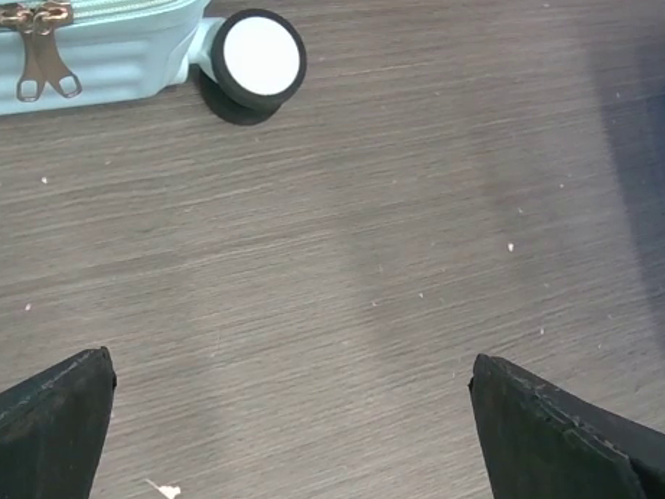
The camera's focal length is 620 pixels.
Q: Ignore everything else; how wide is the caster wheel at (257, 55)? Tell me briefly.
A: It's about 5.3 cm across.
